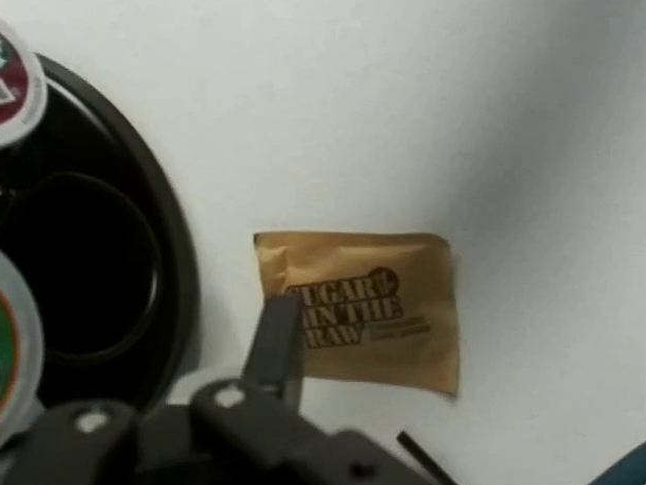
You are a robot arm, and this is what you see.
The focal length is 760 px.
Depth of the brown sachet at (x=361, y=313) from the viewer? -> Around 23.6cm.
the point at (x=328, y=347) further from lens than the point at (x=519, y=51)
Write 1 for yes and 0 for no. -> 1
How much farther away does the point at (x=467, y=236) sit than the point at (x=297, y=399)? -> Looks like 8.0cm.
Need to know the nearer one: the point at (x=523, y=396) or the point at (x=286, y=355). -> Should be the point at (x=286, y=355).
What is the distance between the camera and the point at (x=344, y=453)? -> About 9.4cm from the camera.
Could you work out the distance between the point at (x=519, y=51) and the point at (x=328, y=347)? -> 10.6cm or so.
